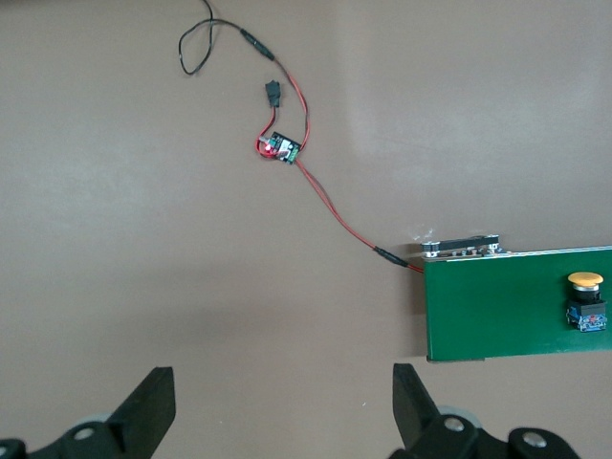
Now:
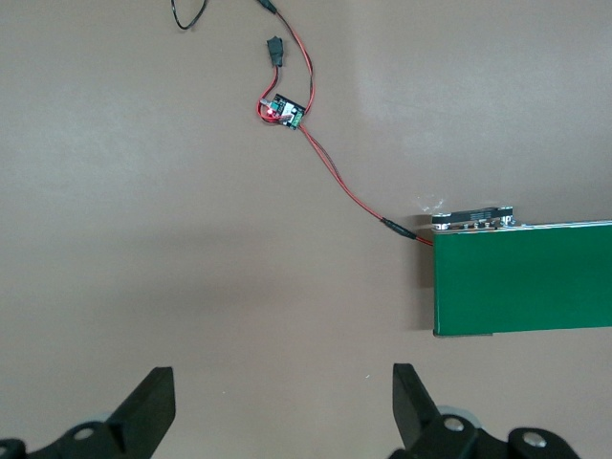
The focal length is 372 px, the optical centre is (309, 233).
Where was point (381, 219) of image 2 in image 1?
[373, 248]
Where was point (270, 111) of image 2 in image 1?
[268, 147]
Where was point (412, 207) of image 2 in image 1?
[403, 237]
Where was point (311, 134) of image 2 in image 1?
[306, 168]
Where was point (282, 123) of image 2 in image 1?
[279, 159]
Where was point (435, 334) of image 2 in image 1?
[429, 359]
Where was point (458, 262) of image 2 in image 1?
[448, 288]
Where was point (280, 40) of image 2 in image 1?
[277, 84]
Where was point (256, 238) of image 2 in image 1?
[255, 267]
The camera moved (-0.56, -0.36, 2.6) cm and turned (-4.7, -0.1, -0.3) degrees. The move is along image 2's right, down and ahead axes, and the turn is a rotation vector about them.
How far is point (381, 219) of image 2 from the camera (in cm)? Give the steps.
Match in image 1: (373, 248)
Lens distortion: small
Without the rotation = (373, 248) rotated by (4.7, 0.1, 0.3) degrees = (374, 218)
Shift in x = 374 - 381 = -7 px, too small to triangulate
Depth by eye ≈ 57.3 cm
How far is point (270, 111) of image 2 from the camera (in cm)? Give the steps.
Match in image 1: (268, 147)
Lens distortion: small
Without the rotation = (268, 147) rotated by (4.7, 0.1, 0.3) degrees = (268, 114)
Shift in y = 114 - 111 = 3 px, too small to triangulate
Depth by eye ≈ 54.2 cm
